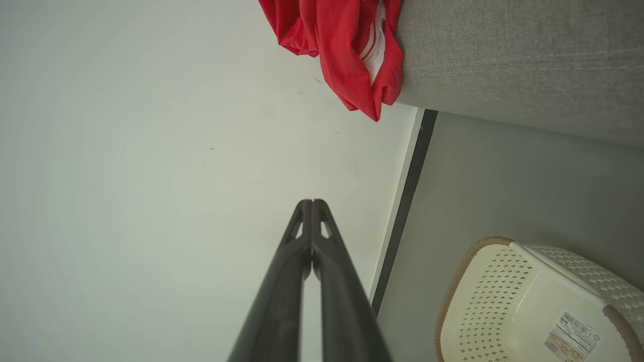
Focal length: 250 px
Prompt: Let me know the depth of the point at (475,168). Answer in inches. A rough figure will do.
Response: 22 in from the camera.

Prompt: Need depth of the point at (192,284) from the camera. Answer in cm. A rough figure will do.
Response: 79 cm or so.

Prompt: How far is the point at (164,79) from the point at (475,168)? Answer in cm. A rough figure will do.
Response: Estimated: 72 cm.

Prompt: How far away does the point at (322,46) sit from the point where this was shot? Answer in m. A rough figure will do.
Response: About 0.26 m.

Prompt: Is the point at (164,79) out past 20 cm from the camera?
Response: yep

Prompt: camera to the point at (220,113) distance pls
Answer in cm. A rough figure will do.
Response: Depth: 58 cm.

